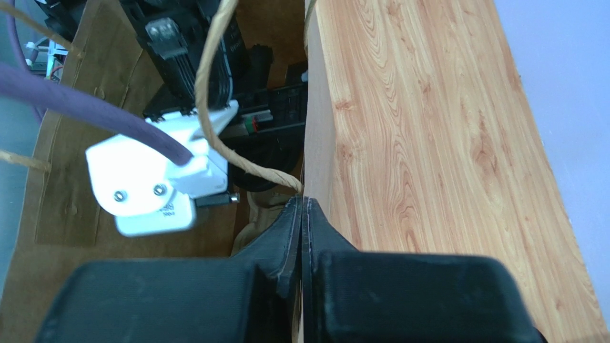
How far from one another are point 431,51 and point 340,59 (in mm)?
204

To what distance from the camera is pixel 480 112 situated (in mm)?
608

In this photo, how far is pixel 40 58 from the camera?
0.439 m

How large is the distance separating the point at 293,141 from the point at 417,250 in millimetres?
399

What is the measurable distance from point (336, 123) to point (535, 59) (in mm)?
456

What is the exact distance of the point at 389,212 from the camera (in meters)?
0.505

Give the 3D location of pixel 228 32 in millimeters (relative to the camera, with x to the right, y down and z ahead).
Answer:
(-40, -77, 171)

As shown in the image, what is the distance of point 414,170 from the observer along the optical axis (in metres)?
0.537

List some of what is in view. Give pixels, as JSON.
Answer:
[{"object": "twine handle", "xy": [203, 95]}]

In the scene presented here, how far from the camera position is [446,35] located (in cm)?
64.5

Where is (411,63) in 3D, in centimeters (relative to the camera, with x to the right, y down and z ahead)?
(21.8, -21.1, 60.3)

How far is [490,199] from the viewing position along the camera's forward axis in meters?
0.556

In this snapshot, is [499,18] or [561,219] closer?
[561,219]

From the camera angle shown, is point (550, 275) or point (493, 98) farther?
point (493, 98)

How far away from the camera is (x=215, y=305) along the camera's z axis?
0.103 feet

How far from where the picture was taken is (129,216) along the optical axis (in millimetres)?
137

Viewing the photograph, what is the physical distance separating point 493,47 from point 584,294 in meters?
0.512

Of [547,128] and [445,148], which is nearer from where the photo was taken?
[445,148]
